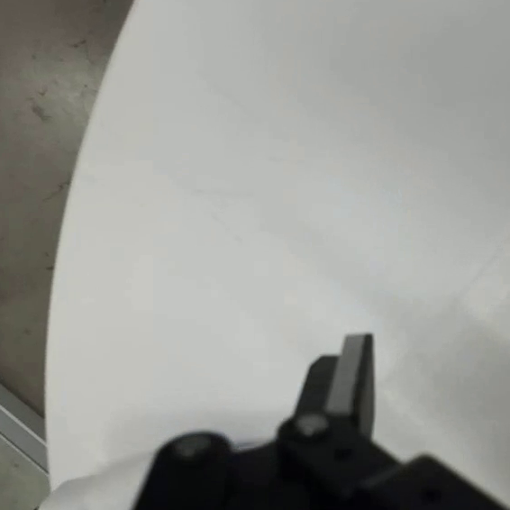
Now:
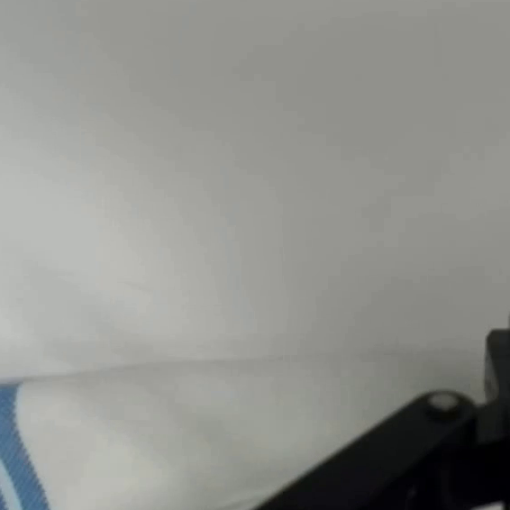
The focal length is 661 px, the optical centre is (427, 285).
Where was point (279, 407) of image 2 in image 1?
out of view
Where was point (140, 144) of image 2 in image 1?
out of view
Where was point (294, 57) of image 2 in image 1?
out of view
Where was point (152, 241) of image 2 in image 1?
out of view
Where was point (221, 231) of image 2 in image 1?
out of view
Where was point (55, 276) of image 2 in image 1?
[461, 95]
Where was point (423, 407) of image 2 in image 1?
on the gripper
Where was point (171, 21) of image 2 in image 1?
out of view
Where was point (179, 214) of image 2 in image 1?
out of view
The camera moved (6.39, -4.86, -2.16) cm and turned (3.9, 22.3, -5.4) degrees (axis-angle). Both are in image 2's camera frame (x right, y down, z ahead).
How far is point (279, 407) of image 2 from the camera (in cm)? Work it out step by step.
Same point in image 1: out of view, so can't triangulate
Depth: about 25.0 cm
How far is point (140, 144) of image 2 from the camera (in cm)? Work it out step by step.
Same point in image 1: out of view, so can't triangulate
Depth: about 22.9 cm
